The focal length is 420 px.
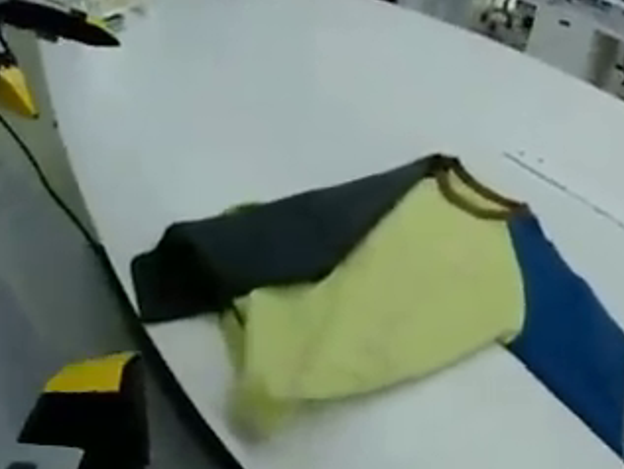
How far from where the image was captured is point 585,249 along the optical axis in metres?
0.458

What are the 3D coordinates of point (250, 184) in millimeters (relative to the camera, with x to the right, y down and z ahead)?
(-80, -63, 536)

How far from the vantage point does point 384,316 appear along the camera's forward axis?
1.233ft

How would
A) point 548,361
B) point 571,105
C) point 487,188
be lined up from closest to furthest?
1. point 548,361
2. point 487,188
3. point 571,105

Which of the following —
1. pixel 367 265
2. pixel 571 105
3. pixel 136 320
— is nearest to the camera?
pixel 136 320

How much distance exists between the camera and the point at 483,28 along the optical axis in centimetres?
326.9

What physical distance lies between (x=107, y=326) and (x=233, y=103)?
45.6 centimetres

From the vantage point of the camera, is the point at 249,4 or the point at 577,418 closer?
the point at 577,418

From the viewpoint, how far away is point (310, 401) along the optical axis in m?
0.330

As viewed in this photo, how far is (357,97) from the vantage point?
0.736 metres

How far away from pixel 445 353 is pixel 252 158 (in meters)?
0.371

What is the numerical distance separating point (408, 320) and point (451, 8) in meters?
3.312

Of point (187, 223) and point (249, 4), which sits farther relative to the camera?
point (249, 4)

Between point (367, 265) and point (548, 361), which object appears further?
point (367, 265)

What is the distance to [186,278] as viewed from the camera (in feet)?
1.310

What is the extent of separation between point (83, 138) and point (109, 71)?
291 mm

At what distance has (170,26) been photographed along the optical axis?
1.036 metres

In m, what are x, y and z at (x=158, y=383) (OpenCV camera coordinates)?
(-0.140, 0.134, 0.339)

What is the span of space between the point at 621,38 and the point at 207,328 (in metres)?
2.447

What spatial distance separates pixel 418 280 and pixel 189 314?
230 millimetres

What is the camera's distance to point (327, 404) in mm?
328

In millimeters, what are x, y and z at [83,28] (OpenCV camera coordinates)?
(-246, -196, 345)

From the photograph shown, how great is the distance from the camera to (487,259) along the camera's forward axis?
1.449ft
